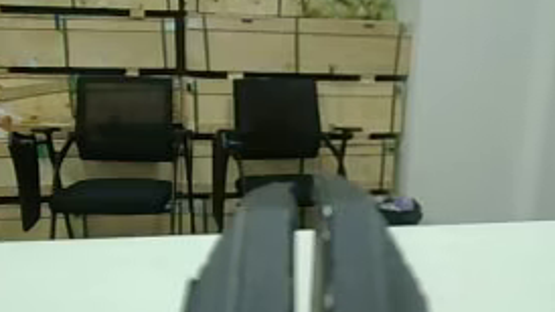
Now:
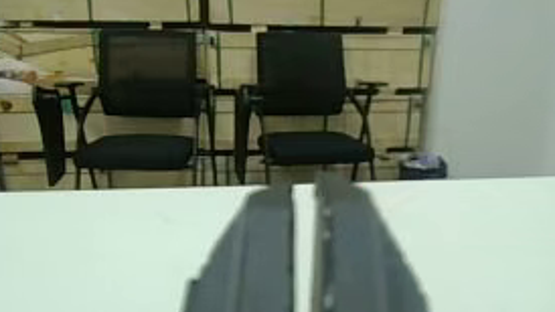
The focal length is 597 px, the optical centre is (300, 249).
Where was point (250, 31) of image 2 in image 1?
[226, 78]
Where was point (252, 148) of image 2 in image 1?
[229, 191]
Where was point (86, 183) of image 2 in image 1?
[61, 227]
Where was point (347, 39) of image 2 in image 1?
[321, 86]
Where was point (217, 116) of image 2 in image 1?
[195, 160]
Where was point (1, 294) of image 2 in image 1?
out of view
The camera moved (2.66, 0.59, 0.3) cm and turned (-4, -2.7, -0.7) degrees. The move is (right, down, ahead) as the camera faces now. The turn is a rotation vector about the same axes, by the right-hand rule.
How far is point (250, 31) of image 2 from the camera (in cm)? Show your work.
Match in image 1: (226, 78)
Lens distortion: small
Corrected for the turn = (226, 78) rotated by (4, 2.7, 0.7) degrees = (255, 32)
Disparity in x = 255 − 250 = 5 px, too small to triangulate
Estimated depth ≈ 316.4 cm
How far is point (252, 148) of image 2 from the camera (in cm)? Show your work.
Match in image 1: (229, 191)
Lens distortion: small
Corrected for the turn = (229, 191) rotated by (4, 2.7, 0.7) degrees = (258, 148)
Disparity in x = 258 − 252 = 6 px, too small to triangulate
Estimated depth ≈ 301.3 cm
